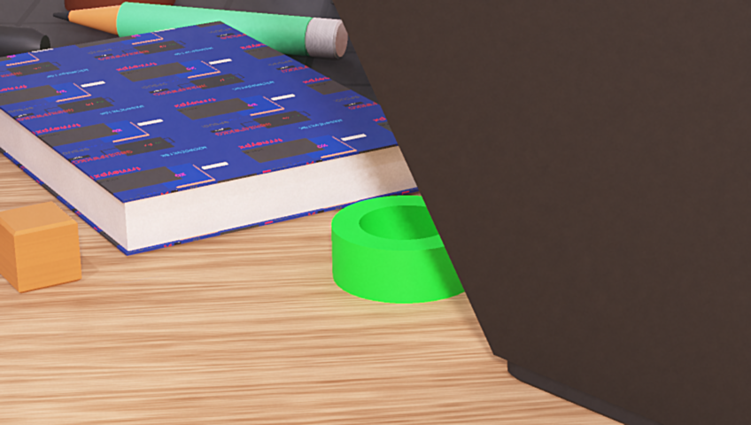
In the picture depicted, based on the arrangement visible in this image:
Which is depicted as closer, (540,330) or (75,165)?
(540,330)

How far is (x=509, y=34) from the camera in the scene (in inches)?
18.81

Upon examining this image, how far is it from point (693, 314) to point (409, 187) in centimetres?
25.8

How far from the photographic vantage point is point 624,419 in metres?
0.577

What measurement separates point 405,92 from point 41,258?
193 mm

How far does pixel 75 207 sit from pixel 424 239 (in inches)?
5.94

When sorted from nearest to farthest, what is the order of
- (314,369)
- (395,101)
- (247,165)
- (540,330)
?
(395,101), (540,330), (314,369), (247,165)

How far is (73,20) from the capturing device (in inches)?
37.76

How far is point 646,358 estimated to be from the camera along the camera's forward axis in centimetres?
54.4

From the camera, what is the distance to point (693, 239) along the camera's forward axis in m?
0.486

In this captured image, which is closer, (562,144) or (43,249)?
(562,144)

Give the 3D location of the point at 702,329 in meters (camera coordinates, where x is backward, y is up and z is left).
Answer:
(-0.513, -0.030, -0.084)

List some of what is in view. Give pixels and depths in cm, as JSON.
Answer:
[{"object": "block", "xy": [39, 247], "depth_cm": 67.4}]

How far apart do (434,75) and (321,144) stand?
23.4cm

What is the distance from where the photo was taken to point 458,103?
517 millimetres

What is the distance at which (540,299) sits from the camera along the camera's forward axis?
0.563 meters

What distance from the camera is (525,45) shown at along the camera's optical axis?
0.476m

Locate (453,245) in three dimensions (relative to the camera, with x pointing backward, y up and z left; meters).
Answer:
(-0.576, -0.010, -0.023)
